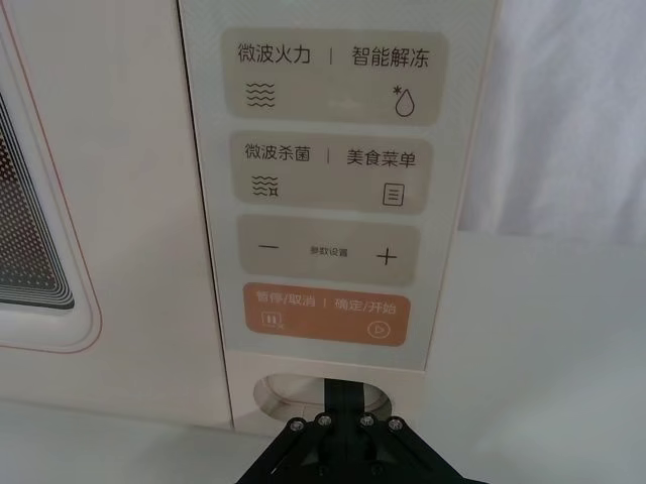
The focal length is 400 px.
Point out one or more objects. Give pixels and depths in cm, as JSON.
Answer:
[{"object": "large cream pill-shaped button", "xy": [289, 392], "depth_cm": 17.1}, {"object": "orange rectangular key", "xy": [325, 313], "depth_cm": 14.3}]

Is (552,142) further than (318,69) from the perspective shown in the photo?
Yes

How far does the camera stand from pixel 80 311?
0.531 ft

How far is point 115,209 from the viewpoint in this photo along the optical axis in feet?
0.44

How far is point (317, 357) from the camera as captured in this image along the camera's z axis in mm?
154

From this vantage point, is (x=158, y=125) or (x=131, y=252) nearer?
(x=158, y=125)

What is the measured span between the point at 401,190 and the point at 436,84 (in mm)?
30

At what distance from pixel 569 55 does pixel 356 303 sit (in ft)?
1.32

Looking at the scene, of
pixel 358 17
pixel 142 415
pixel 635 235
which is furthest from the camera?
pixel 635 235

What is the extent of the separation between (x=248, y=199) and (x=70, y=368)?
0.425ft

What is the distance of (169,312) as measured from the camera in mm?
154

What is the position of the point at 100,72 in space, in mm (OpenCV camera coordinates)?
(-64, -50, 113)

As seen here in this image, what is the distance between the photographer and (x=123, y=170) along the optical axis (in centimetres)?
12.8

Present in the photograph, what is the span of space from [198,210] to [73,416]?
15.1 cm

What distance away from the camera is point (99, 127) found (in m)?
0.12

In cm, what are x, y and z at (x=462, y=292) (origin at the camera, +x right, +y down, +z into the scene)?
(10.9, 3.8, 30.9)

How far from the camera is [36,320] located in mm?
169

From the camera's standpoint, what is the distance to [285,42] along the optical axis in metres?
0.10
